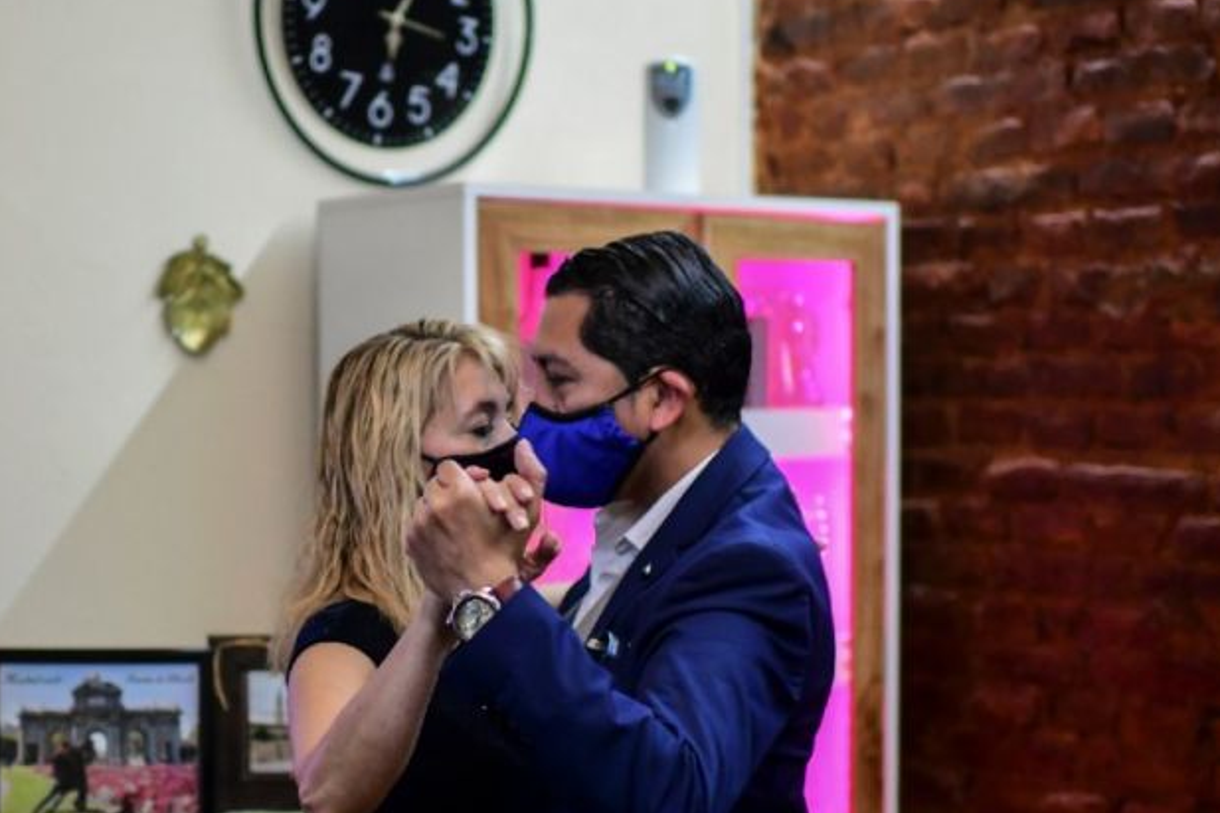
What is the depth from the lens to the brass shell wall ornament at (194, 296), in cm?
381.8
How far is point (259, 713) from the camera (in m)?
3.49
